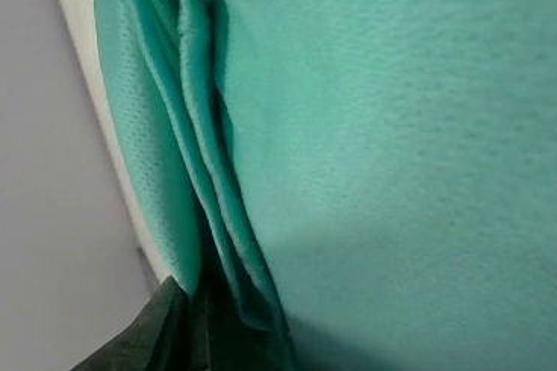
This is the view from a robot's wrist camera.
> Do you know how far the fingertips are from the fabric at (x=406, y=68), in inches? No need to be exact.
About 4 in.
